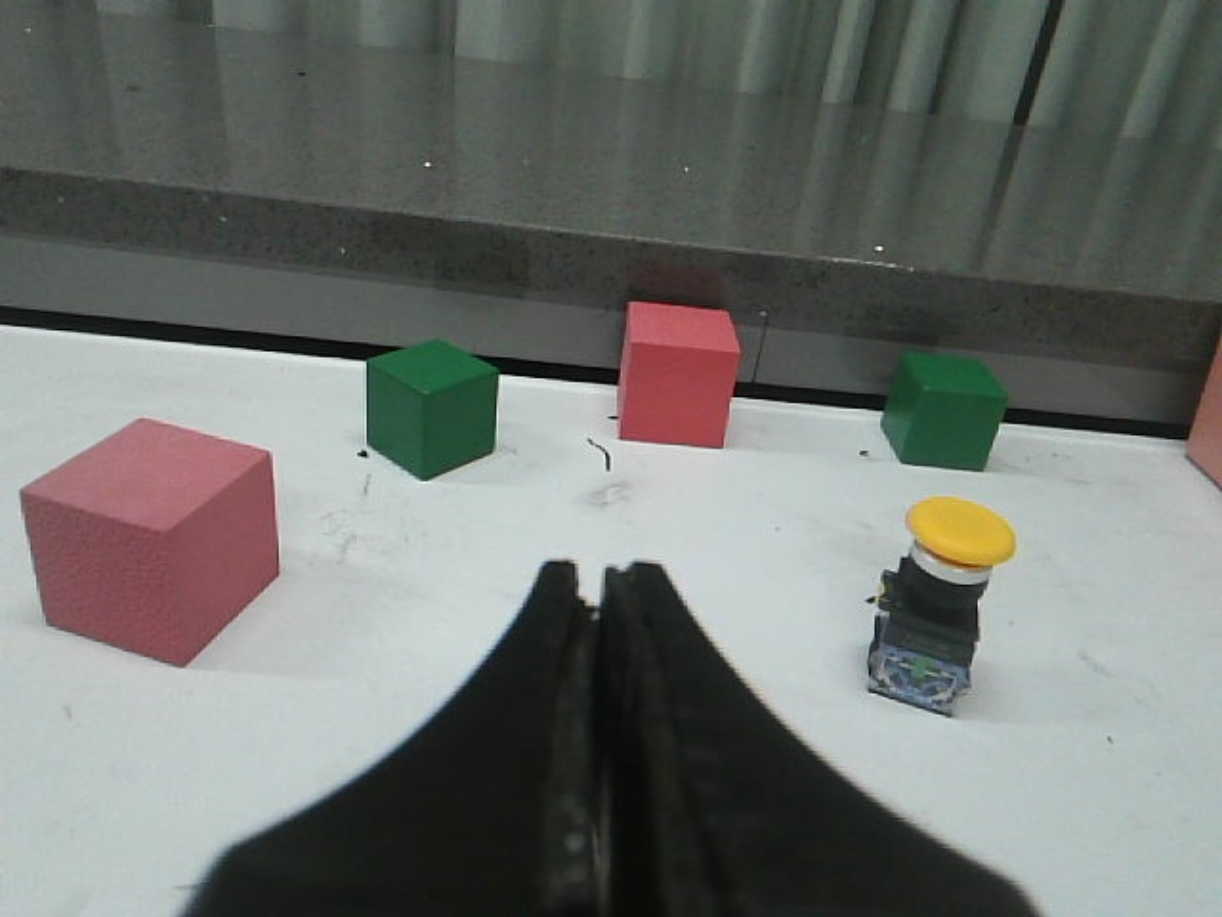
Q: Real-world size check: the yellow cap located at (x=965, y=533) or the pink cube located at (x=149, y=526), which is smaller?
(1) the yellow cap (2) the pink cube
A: 1
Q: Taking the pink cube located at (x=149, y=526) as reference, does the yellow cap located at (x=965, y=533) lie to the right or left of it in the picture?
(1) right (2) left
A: 1
